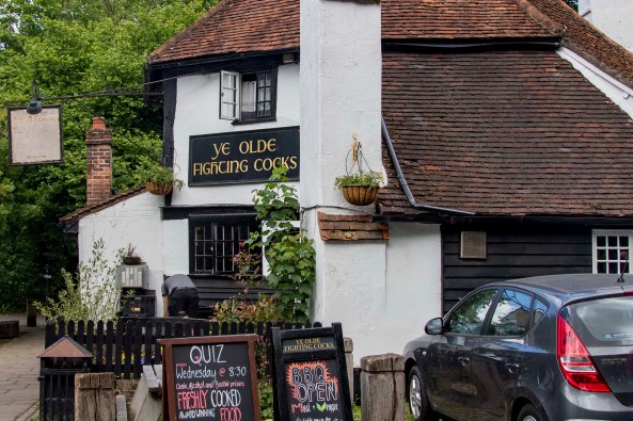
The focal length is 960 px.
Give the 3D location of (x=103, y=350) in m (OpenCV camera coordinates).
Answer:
(-2.58, 1.69, 11.53)

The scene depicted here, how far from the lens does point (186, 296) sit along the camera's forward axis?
15620 mm

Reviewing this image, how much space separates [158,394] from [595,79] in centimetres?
1046

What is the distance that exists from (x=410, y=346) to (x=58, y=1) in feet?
107

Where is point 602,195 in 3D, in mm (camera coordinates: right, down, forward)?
(4168, -227, 14235)

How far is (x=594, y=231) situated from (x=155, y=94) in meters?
9.68

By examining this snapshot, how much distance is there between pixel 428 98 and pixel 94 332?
702 centimetres

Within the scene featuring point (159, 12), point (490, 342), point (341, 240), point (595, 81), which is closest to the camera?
point (490, 342)

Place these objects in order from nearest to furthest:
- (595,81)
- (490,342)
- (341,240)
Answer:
(490,342), (341,240), (595,81)

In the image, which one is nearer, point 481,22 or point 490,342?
point 490,342

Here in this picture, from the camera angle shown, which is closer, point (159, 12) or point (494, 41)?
point (494, 41)

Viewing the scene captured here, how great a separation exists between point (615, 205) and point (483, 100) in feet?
9.73

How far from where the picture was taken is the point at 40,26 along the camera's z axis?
131ft

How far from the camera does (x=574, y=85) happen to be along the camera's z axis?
648 inches

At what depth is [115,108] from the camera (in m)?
28.0

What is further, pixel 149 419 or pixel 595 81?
pixel 595 81

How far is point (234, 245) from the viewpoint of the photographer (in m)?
17.1

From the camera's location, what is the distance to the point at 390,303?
44.0 feet

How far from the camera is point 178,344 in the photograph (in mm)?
7913

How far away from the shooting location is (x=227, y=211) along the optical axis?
17054mm

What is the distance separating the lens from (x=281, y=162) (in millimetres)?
16472

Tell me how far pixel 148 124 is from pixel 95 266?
11.2m

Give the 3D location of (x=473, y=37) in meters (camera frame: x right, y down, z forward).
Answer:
(2.74, -3.03, 16.78)
